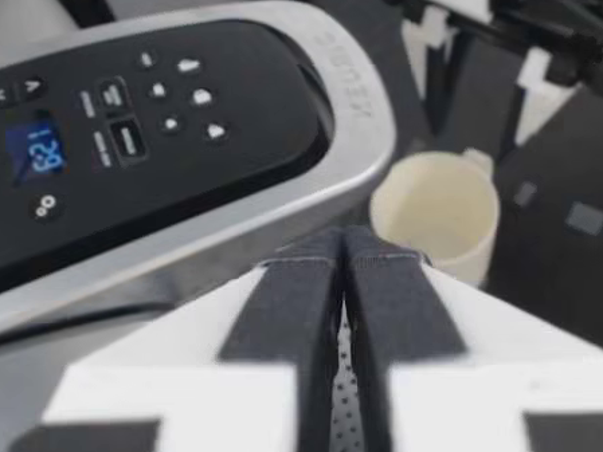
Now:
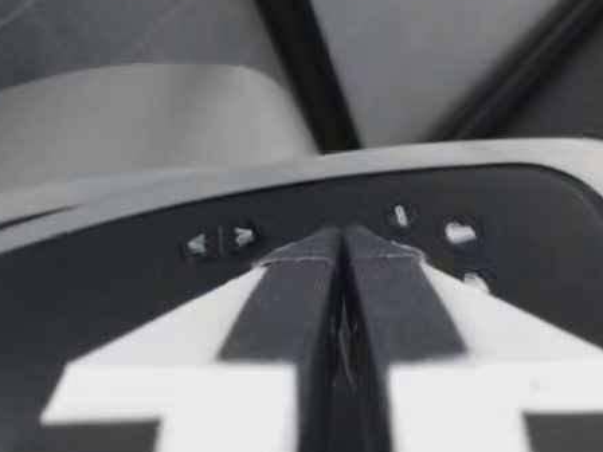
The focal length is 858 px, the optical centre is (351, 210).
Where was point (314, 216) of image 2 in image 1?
[84, 68]
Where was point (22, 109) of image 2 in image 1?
out of view
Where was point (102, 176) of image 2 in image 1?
out of view
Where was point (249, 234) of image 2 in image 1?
[36, 84]
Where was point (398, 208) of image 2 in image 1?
[143, 56]
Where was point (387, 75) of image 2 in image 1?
[155, 2]
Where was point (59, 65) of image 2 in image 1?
out of view
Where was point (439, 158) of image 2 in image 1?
[171, 21]
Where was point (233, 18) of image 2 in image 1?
out of view
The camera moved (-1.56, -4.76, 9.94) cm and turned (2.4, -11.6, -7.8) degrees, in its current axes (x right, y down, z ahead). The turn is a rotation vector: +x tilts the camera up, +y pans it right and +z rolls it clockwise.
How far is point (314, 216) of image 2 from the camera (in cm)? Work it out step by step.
Match in image 1: (84, 68)
Lens distortion: small
Corrected for the turn = (84, 68) rotated by (-2.4, 11.6, 7.8) degrees = (284, 88)
Disparity in y = 88 - 216 = -128 px
Pixels from centre = 88 - 210 = -122 px
Depth = (focal length * move down - pixels from centre * move ahead) / disparity = (858 * (-4.76) - (-122) * 9.94) / (-128) = (-4084.08 - (-1212.68)) / (-128) = -2871.4 / (-128) = 22.4 cm
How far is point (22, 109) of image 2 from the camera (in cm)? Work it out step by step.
Match in image 1: out of view, so can't triangulate
Estimated depth: about 27.8 cm
